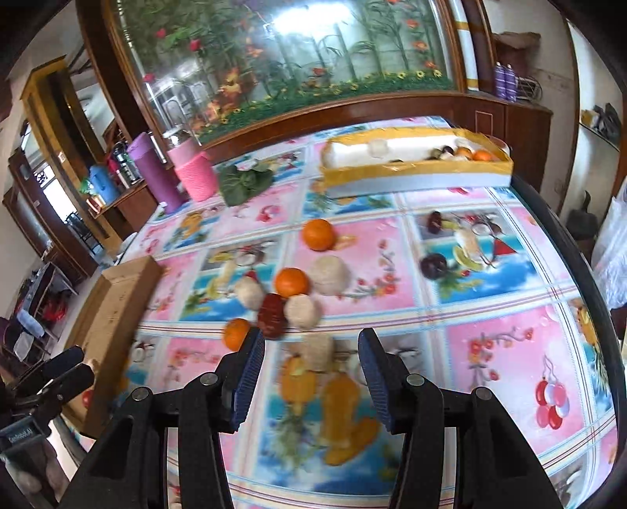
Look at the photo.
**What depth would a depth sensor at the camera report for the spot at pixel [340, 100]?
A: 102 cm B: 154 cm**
A

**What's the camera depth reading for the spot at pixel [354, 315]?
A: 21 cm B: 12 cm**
A

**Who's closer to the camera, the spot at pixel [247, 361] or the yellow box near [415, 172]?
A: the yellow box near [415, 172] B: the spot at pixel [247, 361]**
B

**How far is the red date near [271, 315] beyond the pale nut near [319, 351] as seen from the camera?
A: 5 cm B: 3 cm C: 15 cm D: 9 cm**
B

